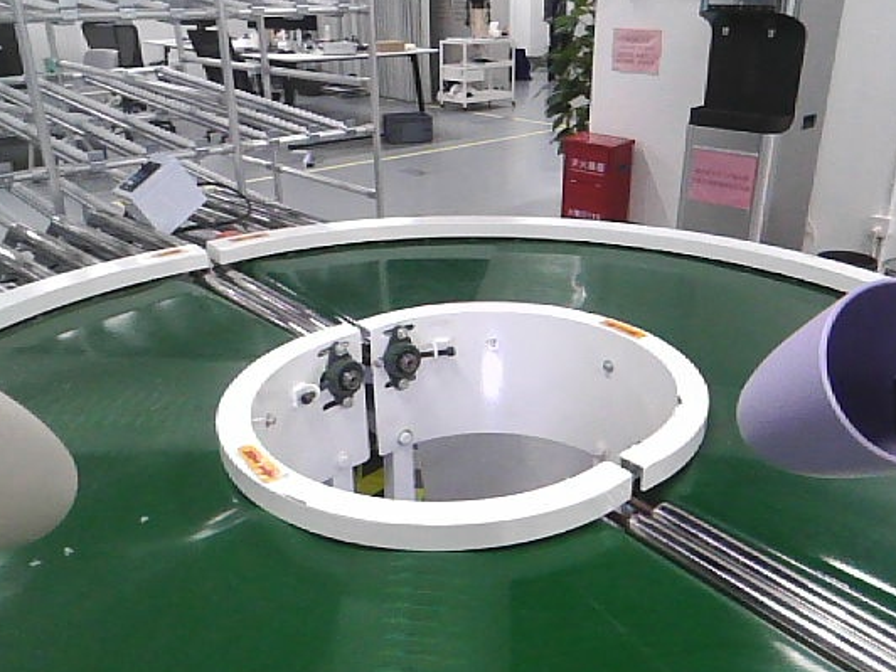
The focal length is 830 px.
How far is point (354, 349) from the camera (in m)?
1.264
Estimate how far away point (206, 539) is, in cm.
86.7
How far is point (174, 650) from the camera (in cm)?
72.6
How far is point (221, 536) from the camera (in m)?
0.869
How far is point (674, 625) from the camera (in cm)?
75.1
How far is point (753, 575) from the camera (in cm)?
82.8
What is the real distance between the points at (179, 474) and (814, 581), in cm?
70.9
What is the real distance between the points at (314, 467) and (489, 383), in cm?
32.6
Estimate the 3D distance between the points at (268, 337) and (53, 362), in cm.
32.0
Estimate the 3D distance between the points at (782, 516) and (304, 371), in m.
0.675
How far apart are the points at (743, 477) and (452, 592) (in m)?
0.392
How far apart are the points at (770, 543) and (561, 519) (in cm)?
22.5
